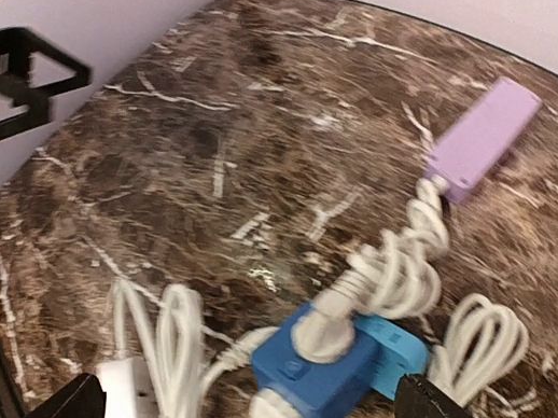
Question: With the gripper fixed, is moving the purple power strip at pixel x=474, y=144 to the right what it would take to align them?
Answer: Nope

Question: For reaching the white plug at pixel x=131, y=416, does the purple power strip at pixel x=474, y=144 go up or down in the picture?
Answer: Down

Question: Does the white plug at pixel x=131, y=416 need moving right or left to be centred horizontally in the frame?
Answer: Right

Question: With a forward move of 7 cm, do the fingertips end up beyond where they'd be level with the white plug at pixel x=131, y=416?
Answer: Nope

